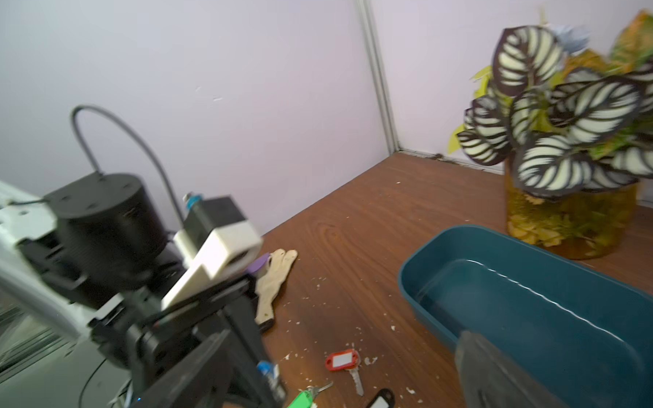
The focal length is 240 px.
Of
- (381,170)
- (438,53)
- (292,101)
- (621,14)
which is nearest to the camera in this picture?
(621,14)

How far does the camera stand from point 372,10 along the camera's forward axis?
70.4 cm

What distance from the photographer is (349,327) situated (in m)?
0.394

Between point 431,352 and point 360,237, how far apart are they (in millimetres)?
282

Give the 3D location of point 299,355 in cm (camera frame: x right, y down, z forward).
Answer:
(-4.2, 22.4, 38.6)

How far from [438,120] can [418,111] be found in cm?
7.1

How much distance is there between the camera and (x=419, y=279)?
0.385 meters

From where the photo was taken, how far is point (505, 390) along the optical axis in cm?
6.8

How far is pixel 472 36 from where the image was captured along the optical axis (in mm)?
508

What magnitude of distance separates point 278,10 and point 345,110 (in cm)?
29.6

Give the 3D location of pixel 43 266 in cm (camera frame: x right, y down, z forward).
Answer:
(-23.6, 4.9, 21.0)

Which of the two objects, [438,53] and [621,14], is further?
[438,53]

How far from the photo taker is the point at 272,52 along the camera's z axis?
25.18 inches

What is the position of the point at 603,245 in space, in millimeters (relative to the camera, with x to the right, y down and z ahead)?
(378, 54, 324)

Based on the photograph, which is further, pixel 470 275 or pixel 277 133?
pixel 277 133

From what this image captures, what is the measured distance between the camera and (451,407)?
267 mm

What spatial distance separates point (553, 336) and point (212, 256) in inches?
15.00

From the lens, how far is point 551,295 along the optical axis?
12.04 inches

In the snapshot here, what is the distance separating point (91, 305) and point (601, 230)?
574 millimetres

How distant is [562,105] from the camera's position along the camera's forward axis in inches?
8.40

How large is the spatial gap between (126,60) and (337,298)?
61.9 cm

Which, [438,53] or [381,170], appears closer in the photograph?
[438,53]

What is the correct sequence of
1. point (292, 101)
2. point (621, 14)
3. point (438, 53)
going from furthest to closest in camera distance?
1. point (292, 101)
2. point (438, 53)
3. point (621, 14)
